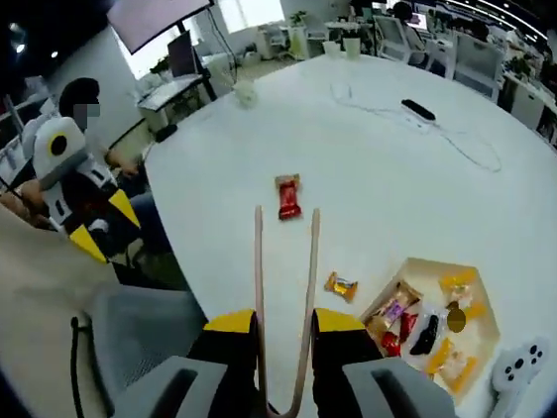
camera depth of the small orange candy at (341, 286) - 24.6 centimetres
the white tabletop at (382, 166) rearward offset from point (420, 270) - 13.9 centimetres
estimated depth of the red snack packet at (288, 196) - 34.4 centimetres
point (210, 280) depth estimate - 30.1 centimetres
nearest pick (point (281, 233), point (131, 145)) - Point (281, 233)
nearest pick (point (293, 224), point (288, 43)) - Point (293, 224)
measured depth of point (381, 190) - 32.5 centimetres
